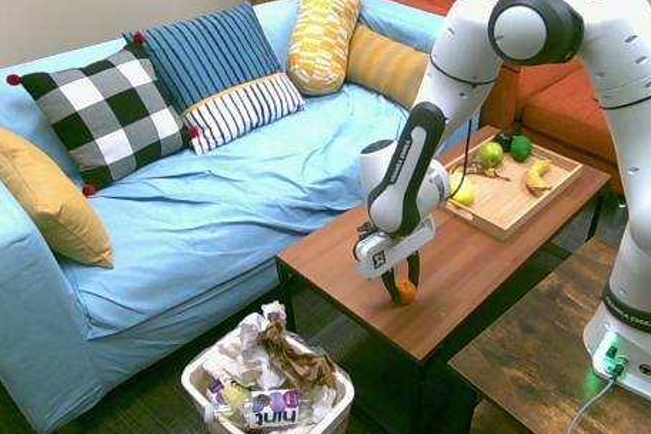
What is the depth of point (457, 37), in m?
0.846
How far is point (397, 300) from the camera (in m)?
1.192
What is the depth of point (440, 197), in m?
1.032
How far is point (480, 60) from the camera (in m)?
0.850
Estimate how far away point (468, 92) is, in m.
0.879
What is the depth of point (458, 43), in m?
0.846
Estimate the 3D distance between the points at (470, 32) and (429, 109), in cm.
13.1
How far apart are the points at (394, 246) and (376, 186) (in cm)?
14.7
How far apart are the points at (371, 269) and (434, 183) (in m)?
0.225
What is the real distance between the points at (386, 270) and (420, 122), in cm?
37.7
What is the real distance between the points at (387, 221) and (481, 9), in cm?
37.7
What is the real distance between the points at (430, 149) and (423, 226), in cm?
32.7
